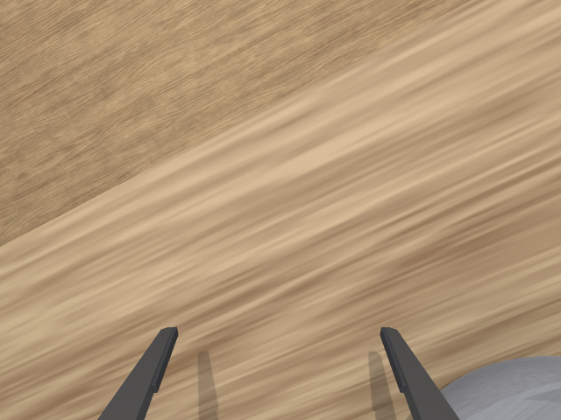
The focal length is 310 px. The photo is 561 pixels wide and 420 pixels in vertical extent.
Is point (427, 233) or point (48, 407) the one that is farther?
point (48, 407)

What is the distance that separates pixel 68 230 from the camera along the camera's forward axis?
13.3 cm

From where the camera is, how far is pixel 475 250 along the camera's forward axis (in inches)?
5.37

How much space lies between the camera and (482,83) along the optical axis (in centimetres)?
11.8

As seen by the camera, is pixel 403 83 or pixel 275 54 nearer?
pixel 403 83

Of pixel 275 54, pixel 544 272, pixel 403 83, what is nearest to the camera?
pixel 403 83

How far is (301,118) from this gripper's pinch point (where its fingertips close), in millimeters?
82

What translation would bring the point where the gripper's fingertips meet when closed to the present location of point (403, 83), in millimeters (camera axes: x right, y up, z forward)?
(47, 94, 2)

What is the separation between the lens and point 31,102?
3.216 feet

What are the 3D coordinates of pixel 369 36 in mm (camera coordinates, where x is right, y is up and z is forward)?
(268, 525, 932)

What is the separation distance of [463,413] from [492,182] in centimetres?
8.9

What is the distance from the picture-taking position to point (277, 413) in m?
0.160

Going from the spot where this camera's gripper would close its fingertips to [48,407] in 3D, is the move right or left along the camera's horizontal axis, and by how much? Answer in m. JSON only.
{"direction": "left", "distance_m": 0.119}

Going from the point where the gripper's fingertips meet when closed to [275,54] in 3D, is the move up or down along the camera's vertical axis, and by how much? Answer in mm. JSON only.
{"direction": "up", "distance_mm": 521}

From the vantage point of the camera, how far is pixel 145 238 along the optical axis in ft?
0.441

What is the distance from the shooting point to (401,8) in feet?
2.993

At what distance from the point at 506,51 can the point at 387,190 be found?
2.60 inches

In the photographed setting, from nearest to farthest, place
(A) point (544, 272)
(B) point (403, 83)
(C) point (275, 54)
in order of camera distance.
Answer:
1. (B) point (403, 83)
2. (A) point (544, 272)
3. (C) point (275, 54)

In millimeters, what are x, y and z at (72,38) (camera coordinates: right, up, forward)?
(-627, 519, 931)

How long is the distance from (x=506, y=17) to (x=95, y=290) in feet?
0.656

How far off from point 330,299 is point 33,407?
0.162m

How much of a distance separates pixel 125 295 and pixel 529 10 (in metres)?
0.198

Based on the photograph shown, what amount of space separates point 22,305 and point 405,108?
189 millimetres

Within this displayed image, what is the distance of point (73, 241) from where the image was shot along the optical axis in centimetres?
13.5

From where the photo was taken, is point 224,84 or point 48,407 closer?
point 48,407

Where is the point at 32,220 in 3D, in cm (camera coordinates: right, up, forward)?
(-86.9, -3.5, 108.4)

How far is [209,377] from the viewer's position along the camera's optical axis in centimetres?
15.4
